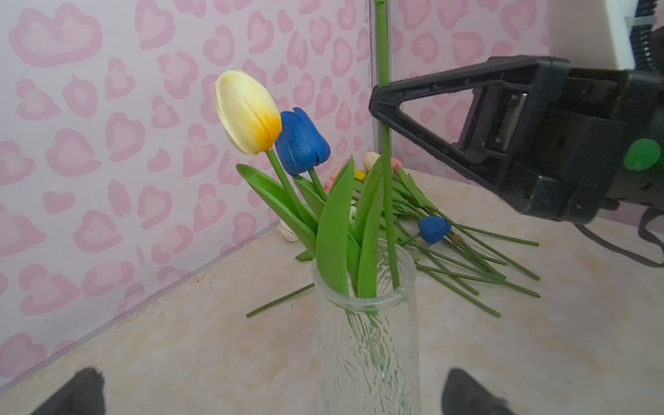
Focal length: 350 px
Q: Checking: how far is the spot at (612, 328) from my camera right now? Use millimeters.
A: 447 mm
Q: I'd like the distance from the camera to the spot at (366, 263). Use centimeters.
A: 24.5 cm
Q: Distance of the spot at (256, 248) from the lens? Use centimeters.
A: 60.6 cm
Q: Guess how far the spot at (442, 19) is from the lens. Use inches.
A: 27.5 in
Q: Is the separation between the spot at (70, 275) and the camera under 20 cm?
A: No
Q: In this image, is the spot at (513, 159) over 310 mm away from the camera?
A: No
